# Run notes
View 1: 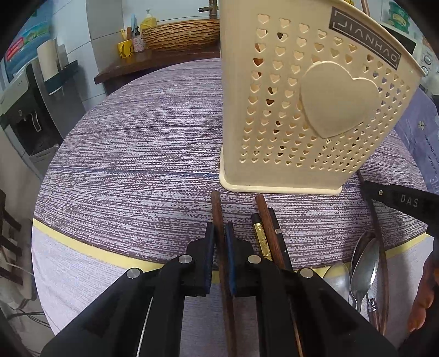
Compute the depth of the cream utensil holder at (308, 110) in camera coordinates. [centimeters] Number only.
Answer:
7.6
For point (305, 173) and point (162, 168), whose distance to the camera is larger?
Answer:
point (162, 168)
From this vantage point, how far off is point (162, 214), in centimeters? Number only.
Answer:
13.5
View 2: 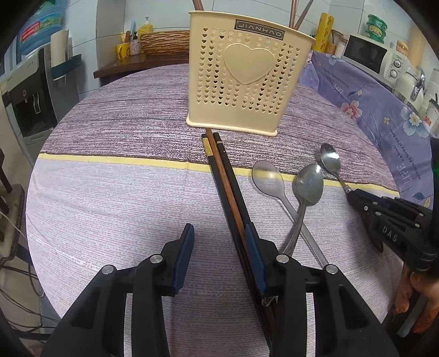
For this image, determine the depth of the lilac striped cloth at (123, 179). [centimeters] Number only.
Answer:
15.0
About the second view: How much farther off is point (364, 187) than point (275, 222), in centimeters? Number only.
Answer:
5.0
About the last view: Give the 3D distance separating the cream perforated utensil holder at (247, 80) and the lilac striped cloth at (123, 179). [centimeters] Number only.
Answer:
17.2
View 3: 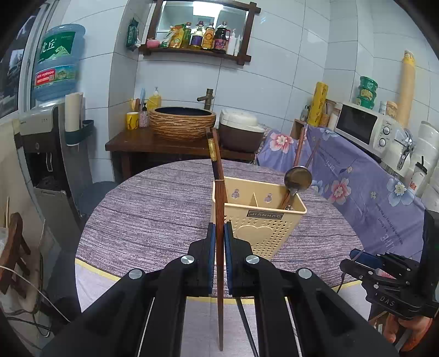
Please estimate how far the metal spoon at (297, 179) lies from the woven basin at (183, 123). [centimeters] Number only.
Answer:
65.5
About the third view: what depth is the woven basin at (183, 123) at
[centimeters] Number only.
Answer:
75.5
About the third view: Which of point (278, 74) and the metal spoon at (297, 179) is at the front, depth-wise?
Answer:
metal spoon at (297, 179)
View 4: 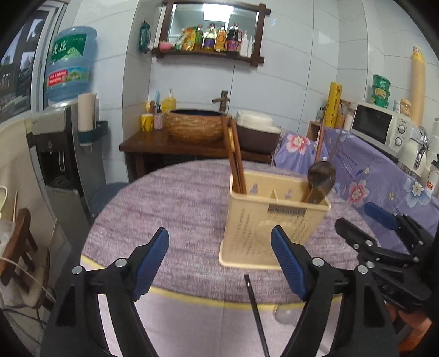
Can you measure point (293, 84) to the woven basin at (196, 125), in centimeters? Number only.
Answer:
87.6
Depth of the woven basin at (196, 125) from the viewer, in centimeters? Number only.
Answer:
75.8
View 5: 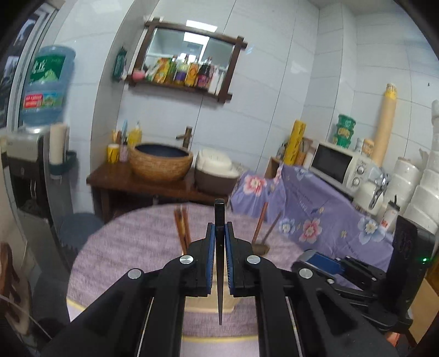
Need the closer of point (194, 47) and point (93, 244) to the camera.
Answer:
point (93, 244)
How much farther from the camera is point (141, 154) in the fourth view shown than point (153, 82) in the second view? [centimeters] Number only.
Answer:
46.4
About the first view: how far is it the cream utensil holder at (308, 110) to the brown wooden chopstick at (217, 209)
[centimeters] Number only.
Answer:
9.6
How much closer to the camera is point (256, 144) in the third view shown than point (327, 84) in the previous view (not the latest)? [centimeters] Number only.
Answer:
18.3
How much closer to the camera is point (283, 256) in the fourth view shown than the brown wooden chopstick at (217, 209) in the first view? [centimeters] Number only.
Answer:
4.2
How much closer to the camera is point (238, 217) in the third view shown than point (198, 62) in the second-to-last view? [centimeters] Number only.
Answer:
70.8
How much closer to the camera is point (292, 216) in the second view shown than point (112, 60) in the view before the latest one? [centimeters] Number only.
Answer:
40.2
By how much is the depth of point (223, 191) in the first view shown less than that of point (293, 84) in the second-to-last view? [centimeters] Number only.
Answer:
88.2
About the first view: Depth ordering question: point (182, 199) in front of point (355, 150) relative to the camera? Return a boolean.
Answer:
False
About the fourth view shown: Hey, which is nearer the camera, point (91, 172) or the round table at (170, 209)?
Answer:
round table at (170, 209)
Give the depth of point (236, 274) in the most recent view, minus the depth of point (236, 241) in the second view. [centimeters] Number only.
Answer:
-5.2
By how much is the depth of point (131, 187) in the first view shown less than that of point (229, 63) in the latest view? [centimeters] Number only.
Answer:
84.6
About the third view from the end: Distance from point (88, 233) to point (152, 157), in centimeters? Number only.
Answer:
90.7
